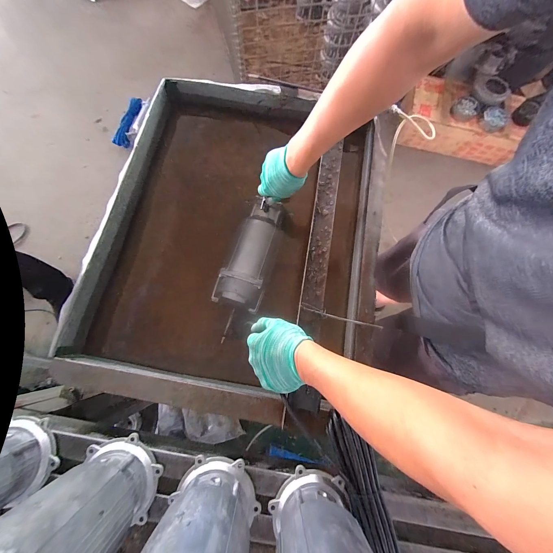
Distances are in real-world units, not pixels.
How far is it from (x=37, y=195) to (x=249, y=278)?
1704mm

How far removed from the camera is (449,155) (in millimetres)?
1561

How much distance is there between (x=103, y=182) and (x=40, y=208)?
0.379 metres

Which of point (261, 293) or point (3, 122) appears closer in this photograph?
point (261, 293)

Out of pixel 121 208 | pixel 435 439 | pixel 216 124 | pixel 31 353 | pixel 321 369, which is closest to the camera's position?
pixel 435 439

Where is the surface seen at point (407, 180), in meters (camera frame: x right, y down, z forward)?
(0.816, -0.600, 1.518)

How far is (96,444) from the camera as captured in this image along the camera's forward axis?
0.407m

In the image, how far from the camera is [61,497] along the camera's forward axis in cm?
27.0

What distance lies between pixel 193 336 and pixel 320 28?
5.659 ft

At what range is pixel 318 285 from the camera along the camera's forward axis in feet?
1.614

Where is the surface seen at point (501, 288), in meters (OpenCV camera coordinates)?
(0.212, 0.011, 0.229)

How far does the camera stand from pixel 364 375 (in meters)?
0.264

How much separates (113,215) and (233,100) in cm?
43.5

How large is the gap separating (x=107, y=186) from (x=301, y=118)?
1.403 m

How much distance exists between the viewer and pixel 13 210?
144.7cm

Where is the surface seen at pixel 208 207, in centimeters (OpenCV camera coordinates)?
(-20.3, -20.6, 73.0)

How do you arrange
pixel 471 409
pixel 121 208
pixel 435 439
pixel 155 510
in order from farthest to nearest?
pixel 121 208
pixel 155 510
pixel 471 409
pixel 435 439

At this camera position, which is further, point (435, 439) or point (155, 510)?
point (155, 510)

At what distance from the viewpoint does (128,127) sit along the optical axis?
146.7 cm

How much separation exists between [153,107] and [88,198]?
3.779ft

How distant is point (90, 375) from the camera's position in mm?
446

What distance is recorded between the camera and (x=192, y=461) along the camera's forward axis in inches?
15.92
